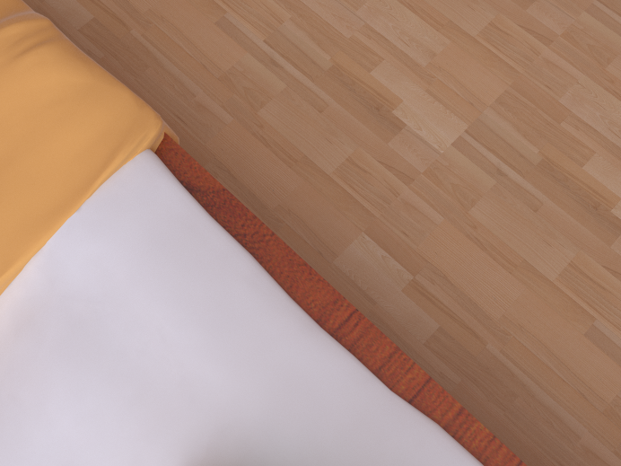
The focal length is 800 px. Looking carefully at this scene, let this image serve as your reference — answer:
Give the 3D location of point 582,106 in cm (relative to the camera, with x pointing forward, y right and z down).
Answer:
(132, 46, -21)

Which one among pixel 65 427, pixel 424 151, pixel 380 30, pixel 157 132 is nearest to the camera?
pixel 65 427

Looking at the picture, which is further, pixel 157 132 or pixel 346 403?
pixel 157 132

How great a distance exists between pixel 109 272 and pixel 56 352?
4.0 inches

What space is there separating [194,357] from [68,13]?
32.4 inches

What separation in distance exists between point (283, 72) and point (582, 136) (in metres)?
0.52

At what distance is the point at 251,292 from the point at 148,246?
0.43 feet

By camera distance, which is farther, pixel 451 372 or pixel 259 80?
pixel 259 80

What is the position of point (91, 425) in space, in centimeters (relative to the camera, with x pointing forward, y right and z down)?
(86, -23, 20)

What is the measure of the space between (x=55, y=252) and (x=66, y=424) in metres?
0.19

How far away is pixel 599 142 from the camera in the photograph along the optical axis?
4.26 ft

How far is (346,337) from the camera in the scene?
91 cm

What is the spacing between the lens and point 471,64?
136 centimetres

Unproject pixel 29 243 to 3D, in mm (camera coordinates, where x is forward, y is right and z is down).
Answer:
(924, -321, 12)

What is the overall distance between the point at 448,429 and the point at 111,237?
1.43ft

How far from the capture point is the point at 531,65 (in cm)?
135

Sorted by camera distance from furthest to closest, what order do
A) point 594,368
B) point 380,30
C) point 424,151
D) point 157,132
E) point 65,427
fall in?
point 380,30, point 424,151, point 594,368, point 157,132, point 65,427

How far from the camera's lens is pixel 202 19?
4.63ft

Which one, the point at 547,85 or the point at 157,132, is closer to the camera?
the point at 157,132

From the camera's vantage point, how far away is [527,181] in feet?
4.20

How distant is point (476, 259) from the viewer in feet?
4.05

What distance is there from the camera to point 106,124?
0.97m

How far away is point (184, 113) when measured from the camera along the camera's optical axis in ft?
4.41
